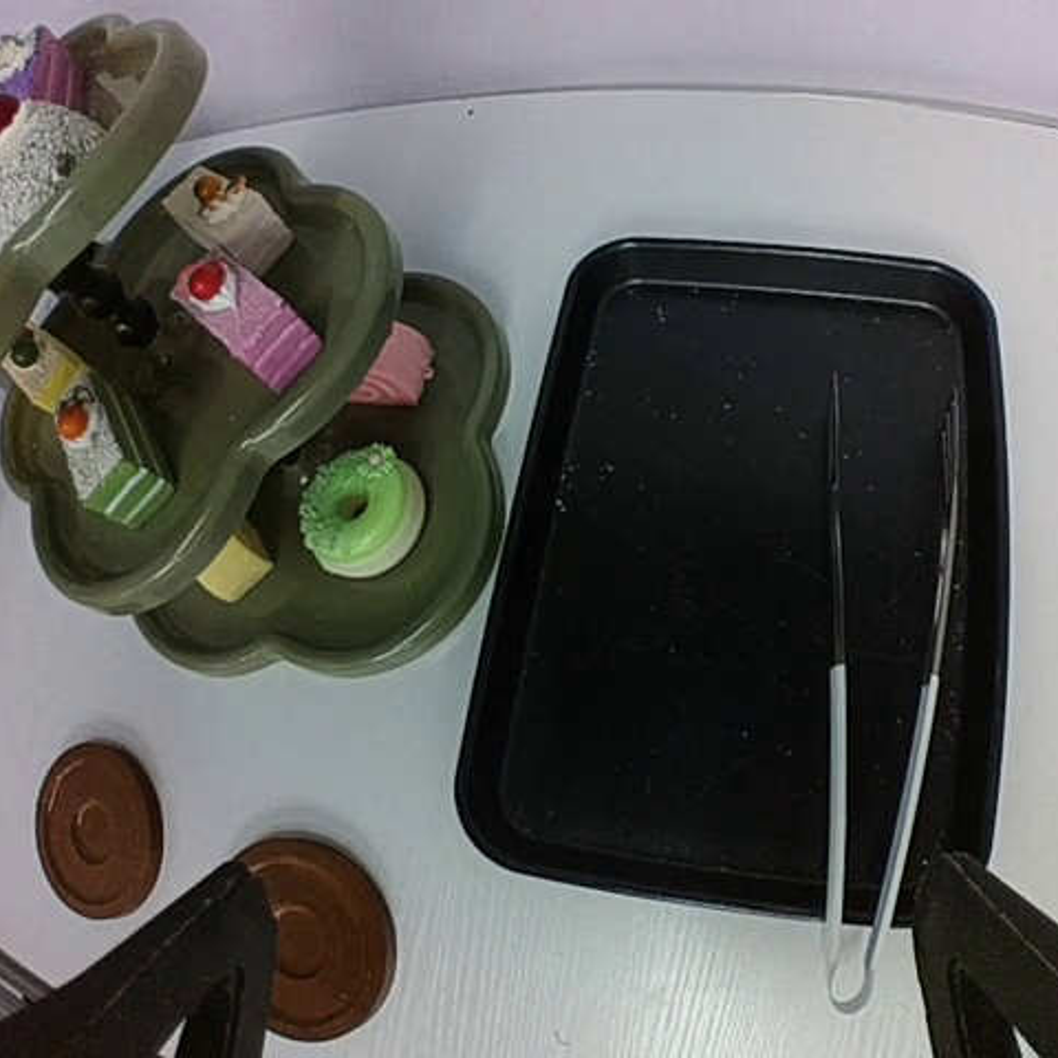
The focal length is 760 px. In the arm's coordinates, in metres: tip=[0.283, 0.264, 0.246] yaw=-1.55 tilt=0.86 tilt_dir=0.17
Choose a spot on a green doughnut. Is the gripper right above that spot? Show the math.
Green doughnut: pixel (362, 508)
Where the gripper would land: (695, 850)
Offset right in the image ≈ -0.166 m
Offset up in the image ≈ 0.175 m
Image right, in the arm's axes = (cos(yaw), sin(yaw)) = (cos(-1.55), sin(-1.55)) = (0.021, -1.000)
Image up, in the arm's axes = (-sin(yaw), cos(yaw)) = (1.000, 0.021)
Move = offset right × image right + offset up × image up = -0.166 × (0.021, -1.000) + 0.175 × (1.000, 0.021) = (0.172, 0.170) m
Goal = tip + move = (0.283, 0.264) + (0.172, 0.170) = (0.455, 0.434) m
Distance to move = √(0.172² + 0.170²) = 0.242 m
Lined up (within 0.02 m)? 0.242 ≥ 0.02, so no
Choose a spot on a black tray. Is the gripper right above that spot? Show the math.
Black tray: pixel (682, 574)
Where the gripper would land: (695, 850)
Offset right in the image ≈ 0.000 m
Offset up in the image ≈ 0.132 m
Image right, in the arm's axes = (cos(yaw), sin(yaw)) = (cos(-1.55), sin(-1.55)) = (0.021, -1.000)
Image up, in the arm's axes = (-sin(yaw), cos(yaw)) = (1.000, 0.021)
Move = offset right × image right + offset up × image up = 0.000 × (0.021, -1.000) + 0.132 × (1.000, 0.021) = (0.132, 0.003) m
Goal = tip + move = (0.283, 0.264) + (0.132, 0.003) = (0.415, 0.267) m
Distance to move = √(0.132² + 0.003²) = 0.132 m
Lined up (within 0.02 m)? 0.132 ≥ 0.02, so no
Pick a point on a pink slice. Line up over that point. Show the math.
Pink slice: pixel (247, 320)
Where the gripper would land: (695, 850)
Offset right in the image ≈ -0.143 m
Offset up in the image ≈ 0.184 m
Image right, in the arm's axes = (cos(yaw), sin(yaw)) = (cos(-1.55), sin(-1.55)) = (0.021, -1.000)
Image up, in the arm's axes = (-sin(yaw), cos(yaw)) = (1.000, 0.021)
Move = offset right × image right + offset up × image up = -0.143 × (0.021, -1.000) + 0.184 × (1.000, 0.021) = (0.181, 0.147) m
Goal = tip + move = (0.283, 0.264) + (0.181, 0.147) = (0.464, 0.411) m
Distance to move = √(0.181² + 0.147²) = 0.233 m
Lined up to begin with (within 0.02 m)? 0.233 ≥ 0.02, so no
